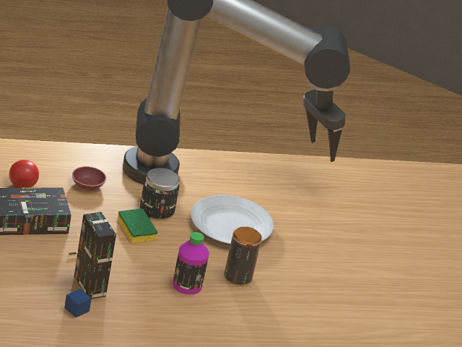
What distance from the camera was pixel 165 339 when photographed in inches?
123.70

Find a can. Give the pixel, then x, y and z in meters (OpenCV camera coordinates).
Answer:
[242,255], at (0.027, 0.183, 3.294)

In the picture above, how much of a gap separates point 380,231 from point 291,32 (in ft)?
1.84

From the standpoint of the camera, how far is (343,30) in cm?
636.1

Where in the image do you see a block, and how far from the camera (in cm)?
(77,303), 312.9 cm

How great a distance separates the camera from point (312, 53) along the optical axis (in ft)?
11.16

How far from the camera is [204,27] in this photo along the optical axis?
630.8 cm

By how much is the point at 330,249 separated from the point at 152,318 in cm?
54.1

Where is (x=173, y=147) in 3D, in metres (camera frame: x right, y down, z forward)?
(-0.138, -0.062, 3.560)

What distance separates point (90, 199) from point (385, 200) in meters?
0.76

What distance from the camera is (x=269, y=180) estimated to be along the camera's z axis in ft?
12.22

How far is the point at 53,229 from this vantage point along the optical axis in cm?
337.0

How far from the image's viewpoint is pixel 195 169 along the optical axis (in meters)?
3.71

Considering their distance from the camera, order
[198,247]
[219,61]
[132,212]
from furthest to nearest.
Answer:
[219,61], [132,212], [198,247]

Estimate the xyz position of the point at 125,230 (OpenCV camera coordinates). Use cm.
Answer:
(-24.6, 13.3, 343.0)

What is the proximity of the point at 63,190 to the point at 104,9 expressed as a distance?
9.662 feet

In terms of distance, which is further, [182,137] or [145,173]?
[182,137]

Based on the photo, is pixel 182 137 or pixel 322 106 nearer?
pixel 322 106

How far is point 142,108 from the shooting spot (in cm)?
358.9
